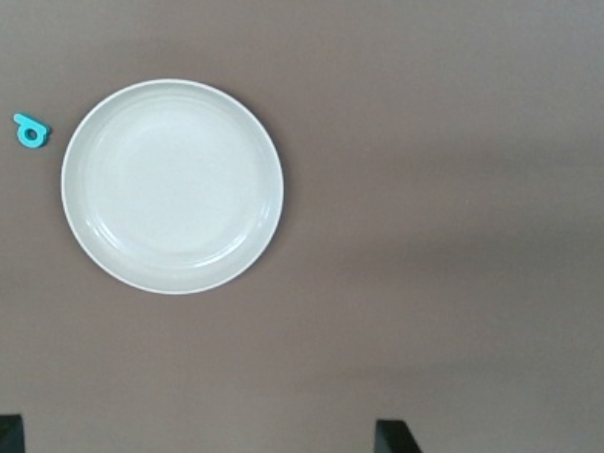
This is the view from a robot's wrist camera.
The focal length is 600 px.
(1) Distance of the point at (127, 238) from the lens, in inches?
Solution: 21.8
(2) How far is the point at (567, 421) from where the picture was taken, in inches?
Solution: 25.7
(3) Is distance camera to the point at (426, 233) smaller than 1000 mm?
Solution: Yes.
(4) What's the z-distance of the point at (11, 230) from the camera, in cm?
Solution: 54.8
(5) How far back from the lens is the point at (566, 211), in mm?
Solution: 587
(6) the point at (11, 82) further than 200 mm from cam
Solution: Yes.
